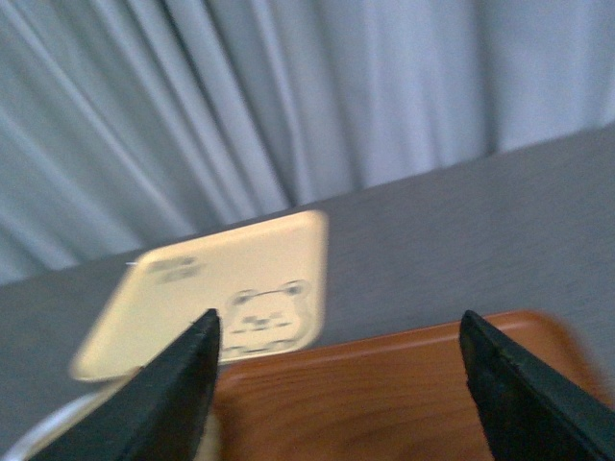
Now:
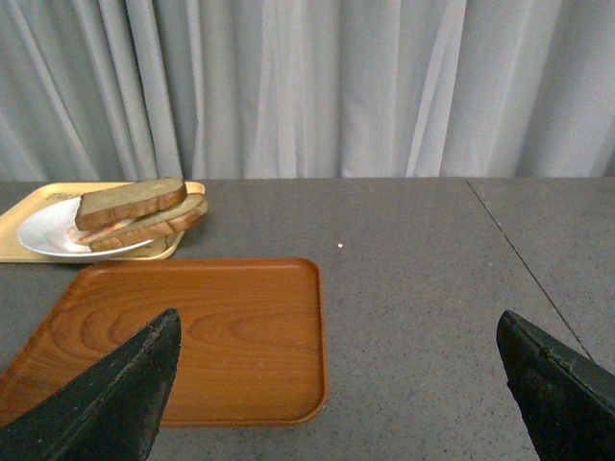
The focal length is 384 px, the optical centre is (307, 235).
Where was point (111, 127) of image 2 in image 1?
[193, 169]
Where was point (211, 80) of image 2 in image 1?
[298, 73]
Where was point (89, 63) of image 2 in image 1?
[148, 102]
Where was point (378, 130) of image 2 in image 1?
[555, 68]
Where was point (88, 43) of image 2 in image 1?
[141, 78]
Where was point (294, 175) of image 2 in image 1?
[432, 163]
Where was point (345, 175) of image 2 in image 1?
[507, 146]
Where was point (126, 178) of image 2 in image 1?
[221, 221]
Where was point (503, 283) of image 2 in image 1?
out of view
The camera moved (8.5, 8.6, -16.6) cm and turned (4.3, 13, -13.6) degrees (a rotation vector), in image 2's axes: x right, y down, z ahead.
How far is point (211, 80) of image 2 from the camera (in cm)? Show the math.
Match in image 1: (298, 73)
Lens distortion: small
Without the rotation = (298, 73) rotated by (-4.3, -13, 13.6) degrees = (247, 95)
Shift in x = 247 - 211 = 36 px
Pixels from centre = 247 - 307 = -60 px
Depth = (focal length × move right - pixels from centre × move ahead) / shift = (384 × 8.5 - (-60) × (-16.6)) / 36 = (3264 - 996) / 36 = 2268 / 36 = 63.0 cm
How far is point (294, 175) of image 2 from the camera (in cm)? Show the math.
Match in image 1: (432, 163)
Lens distortion: small
Without the rotation = (432, 163) rotated by (-4.3, -13, 13.6) degrees = (350, 215)
Shift in x = 350 - 294 = 56 px
Pixels from centre = 350 - 307 = 43 px
Depth = (focal length × move right - pixels from centre × move ahead) / shift = (384 × 8.5 - 43 × (-16.6)) / 56 = (3264 - (-713.8)) / 56 = 3977.8 / 56 = 71.0 cm
